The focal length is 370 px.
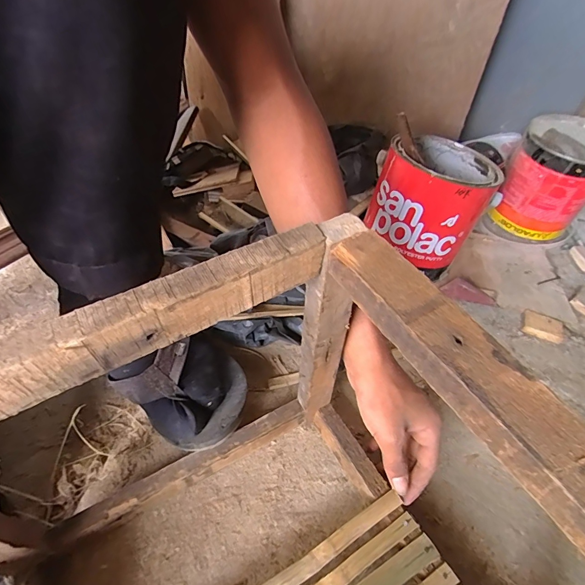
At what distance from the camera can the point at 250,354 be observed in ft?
1.551

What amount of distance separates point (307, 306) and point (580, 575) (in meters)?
0.381

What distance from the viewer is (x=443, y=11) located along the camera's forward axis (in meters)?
0.643

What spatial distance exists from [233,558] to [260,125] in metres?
0.384

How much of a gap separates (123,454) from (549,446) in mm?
393

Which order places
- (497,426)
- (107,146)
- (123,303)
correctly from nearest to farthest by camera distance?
(497,426) < (123,303) < (107,146)

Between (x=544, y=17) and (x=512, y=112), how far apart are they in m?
0.170

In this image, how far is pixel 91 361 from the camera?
6.97 inches

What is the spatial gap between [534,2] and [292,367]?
908mm

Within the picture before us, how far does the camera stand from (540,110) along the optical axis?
0.776 m

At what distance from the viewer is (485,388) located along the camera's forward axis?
15.6 cm

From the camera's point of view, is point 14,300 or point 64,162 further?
point 14,300

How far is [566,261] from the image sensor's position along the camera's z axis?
2.134 ft

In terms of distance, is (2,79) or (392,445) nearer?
(2,79)

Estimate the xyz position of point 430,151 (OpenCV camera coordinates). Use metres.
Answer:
(0.209, -0.210, 0.566)

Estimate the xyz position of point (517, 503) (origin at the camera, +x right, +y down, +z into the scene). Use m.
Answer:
(0.243, 0.228, 0.373)

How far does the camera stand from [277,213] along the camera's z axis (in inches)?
13.32

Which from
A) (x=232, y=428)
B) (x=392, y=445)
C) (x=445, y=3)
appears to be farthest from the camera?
(x=445, y=3)

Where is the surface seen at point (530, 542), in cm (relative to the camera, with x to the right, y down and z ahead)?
(24.2, 25.6, 34.9)

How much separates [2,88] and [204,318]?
153 millimetres

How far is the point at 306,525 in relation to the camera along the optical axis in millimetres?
346

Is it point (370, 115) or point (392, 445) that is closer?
point (392, 445)

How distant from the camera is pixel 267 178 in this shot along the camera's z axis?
33.2 centimetres
